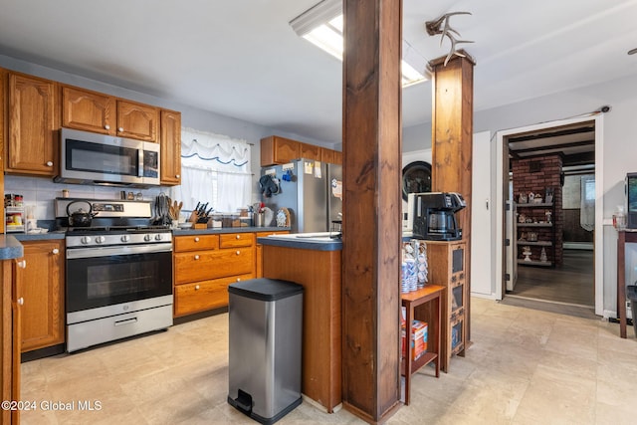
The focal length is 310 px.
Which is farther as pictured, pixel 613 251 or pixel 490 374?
pixel 613 251

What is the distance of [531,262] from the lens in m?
6.42

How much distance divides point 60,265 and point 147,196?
3.75ft

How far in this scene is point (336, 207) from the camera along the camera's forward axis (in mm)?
4379

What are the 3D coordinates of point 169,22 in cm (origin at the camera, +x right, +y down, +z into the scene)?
(-104, -133, 215)

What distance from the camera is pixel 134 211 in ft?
10.3

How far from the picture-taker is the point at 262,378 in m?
1.52

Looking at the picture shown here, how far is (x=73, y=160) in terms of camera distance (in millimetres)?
2594

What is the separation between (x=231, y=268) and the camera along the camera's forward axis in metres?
3.31

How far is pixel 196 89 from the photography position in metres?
3.23

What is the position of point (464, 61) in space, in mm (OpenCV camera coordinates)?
(1151, -1194, 2428)

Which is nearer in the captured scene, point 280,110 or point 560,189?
point 280,110

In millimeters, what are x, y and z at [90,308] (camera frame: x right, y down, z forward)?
(-1798, 752, 2422)

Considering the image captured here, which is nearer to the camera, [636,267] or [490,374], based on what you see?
[490,374]

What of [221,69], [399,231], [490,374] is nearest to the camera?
[399,231]

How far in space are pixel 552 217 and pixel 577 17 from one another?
5356mm

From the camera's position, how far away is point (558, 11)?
2021 millimetres

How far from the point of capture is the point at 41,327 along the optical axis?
2.26 meters

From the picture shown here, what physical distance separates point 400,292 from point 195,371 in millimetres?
1455

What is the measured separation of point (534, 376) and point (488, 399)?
0.49 metres

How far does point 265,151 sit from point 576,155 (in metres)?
6.86

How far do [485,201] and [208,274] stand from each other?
3.37m

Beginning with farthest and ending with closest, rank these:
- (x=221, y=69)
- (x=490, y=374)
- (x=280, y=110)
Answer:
(x=280, y=110) → (x=221, y=69) → (x=490, y=374)
